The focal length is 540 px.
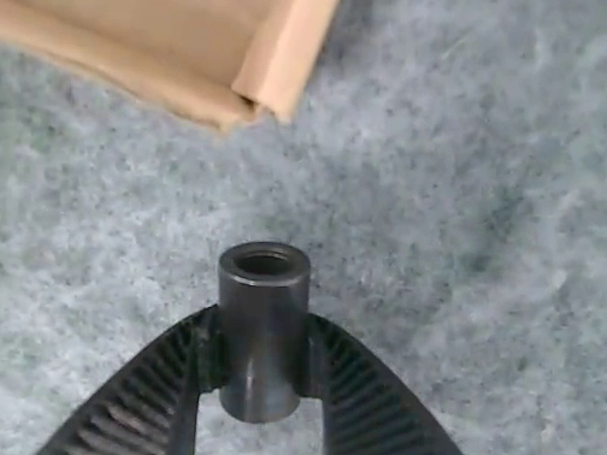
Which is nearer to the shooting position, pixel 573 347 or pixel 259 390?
pixel 259 390

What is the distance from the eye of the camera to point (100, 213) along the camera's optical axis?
4.73 inches

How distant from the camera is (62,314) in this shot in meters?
0.123

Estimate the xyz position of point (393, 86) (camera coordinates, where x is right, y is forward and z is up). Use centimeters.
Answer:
(2.0, 12.0, 3.1)

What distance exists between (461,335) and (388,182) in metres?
0.041

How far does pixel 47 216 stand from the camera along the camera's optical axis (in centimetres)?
11.9

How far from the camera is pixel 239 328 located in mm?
108

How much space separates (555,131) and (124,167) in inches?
3.79

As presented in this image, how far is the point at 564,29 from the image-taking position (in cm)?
12.0

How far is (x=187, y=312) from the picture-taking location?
0.125 m

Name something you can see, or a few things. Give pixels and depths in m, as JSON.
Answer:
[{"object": "cardboard box", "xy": [272, 64], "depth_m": 0.077}, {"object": "upright dark sleeve", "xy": [263, 267], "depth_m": 0.114}]

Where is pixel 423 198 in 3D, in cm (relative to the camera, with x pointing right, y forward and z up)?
(2.7, 12.4, 0.7)

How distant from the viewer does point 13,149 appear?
4.59 inches

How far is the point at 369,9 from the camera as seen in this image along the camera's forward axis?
0.117 meters

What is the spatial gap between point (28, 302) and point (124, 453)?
0.056m

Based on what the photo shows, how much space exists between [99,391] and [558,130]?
10.9 cm
